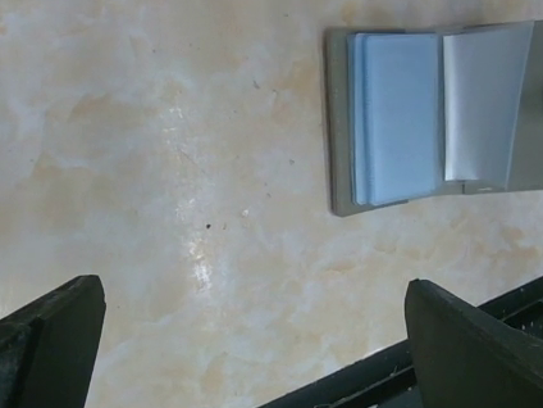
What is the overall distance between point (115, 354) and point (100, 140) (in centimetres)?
10.4

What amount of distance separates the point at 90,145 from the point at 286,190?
0.358 ft

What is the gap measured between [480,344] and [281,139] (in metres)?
0.213

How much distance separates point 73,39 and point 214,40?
0.068m

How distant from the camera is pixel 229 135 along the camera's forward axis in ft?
0.933

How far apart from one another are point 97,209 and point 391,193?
0.560ft

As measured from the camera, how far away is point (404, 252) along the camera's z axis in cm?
36.0

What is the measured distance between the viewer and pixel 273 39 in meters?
0.291

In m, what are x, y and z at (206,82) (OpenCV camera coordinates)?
(-0.032, -0.060, 0.275)

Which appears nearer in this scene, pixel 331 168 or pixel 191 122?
pixel 191 122

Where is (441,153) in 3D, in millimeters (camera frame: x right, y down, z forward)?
(104, -31, 347)

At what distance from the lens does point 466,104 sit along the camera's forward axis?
0.340m

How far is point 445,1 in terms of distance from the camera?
13.90 inches

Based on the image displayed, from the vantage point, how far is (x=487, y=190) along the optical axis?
35.8cm

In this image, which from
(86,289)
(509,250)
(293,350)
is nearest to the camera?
(86,289)

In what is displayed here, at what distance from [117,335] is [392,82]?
0.203 m

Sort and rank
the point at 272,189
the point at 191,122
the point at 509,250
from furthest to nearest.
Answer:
1. the point at 509,250
2. the point at 272,189
3. the point at 191,122

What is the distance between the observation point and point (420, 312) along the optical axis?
0.136 meters

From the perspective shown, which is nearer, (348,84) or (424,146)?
(348,84)

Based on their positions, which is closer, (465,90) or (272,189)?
(272,189)

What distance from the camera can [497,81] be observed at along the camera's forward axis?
1.088ft

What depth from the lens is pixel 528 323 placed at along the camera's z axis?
441mm

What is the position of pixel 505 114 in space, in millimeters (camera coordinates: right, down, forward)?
(138, -52, 333)
